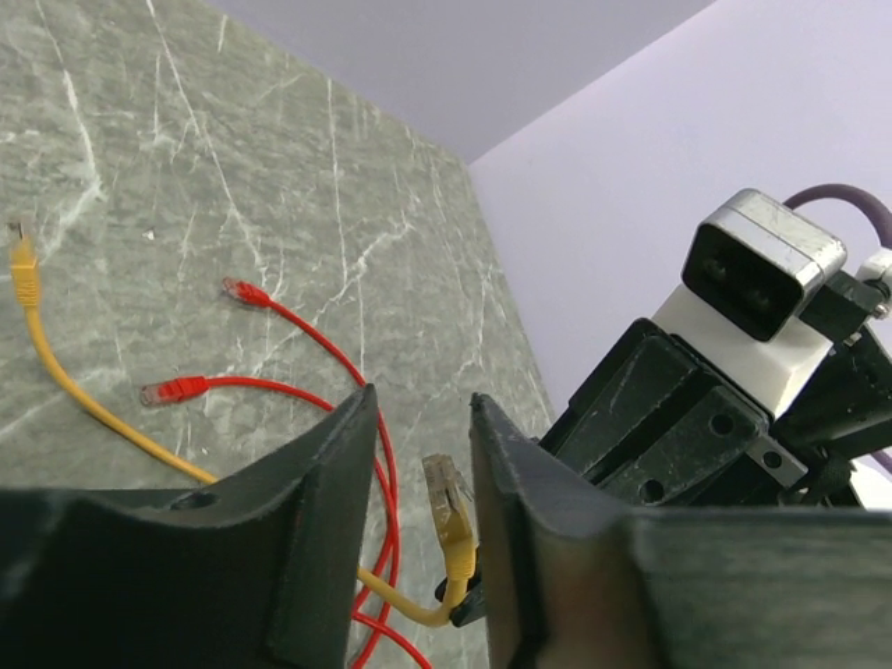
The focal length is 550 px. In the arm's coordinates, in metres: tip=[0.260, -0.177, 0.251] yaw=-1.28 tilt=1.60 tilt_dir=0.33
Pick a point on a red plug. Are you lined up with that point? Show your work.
Red plug: at (181, 389)
Going straight down, the gripper lands at: (44, 579)
Error right in the picture ≈ 0.023 m
Error up in the picture ≈ 0.125 m
Picture right, in the arm's axes = (cos(yaw), sin(yaw)) = (cos(-1.28), sin(-1.28)) = (0.287, -0.958)
Picture up, in the arm's axes = (-sin(yaw), cos(yaw)) = (0.958, 0.287)
Move = error right × picture right + error up × picture up = 0.023 × (0.287, -0.958) + 0.125 × (0.958, 0.287) = (0.126, 0.014) m
Goal = tip + move = (0.260, -0.177) + (0.126, 0.014) = (0.386, -0.163) m
Distance to move = √(0.126² + 0.014²) = 0.127 m
Lined up (within 0.02 m)? 0.127 ≥ 0.02, so no
